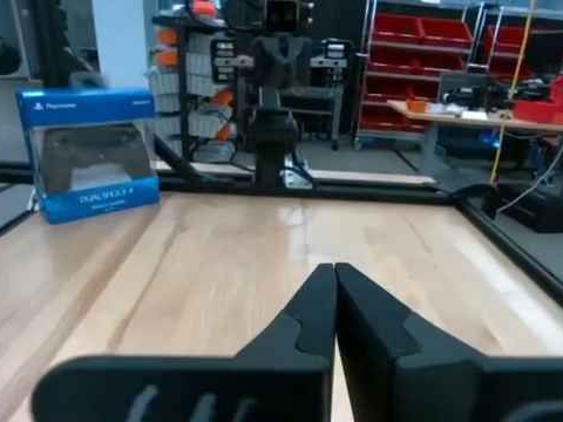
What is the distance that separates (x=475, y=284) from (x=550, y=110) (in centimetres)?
246.4

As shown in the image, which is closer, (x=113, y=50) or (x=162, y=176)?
(x=162, y=176)

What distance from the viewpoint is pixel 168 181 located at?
699mm

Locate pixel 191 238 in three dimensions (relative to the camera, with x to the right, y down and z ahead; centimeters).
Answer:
(-12.7, 3.9, 54.1)

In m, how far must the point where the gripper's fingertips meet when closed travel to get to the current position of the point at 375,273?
0.391

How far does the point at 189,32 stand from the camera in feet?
8.138

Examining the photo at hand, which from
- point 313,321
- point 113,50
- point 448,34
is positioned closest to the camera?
point 313,321

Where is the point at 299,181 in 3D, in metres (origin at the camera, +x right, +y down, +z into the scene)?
(0.035, -0.057, 0.724)

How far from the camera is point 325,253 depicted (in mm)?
521

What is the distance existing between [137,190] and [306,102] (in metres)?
3.651

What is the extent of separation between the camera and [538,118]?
2348 millimetres

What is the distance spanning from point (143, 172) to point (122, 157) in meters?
0.043

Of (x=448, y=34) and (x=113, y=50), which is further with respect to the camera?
(x=113, y=50)

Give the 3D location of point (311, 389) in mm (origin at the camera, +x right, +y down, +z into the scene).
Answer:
(3, 17, 35)

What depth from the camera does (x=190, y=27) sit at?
2.454 metres

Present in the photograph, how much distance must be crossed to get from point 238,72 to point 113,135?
21.9cm

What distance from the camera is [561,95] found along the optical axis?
2.373m

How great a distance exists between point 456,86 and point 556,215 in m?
1.142

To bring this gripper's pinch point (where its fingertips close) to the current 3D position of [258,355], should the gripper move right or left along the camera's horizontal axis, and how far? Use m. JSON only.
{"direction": "left", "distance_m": 0.018}

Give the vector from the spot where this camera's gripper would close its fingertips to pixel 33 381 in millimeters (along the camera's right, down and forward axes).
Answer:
(-213, 118, 198)

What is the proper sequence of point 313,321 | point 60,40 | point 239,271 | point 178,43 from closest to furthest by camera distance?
point 313,321 → point 239,271 → point 60,40 → point 178,43

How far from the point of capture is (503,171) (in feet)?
12.027

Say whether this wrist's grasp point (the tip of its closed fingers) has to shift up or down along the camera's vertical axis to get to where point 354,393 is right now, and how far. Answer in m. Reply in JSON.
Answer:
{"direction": "down", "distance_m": 0.020}

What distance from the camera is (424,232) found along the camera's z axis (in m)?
0.600

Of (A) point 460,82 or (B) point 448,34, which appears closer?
(A) point 460,82

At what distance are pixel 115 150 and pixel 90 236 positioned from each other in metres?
0.138

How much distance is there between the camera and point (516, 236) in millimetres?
2504
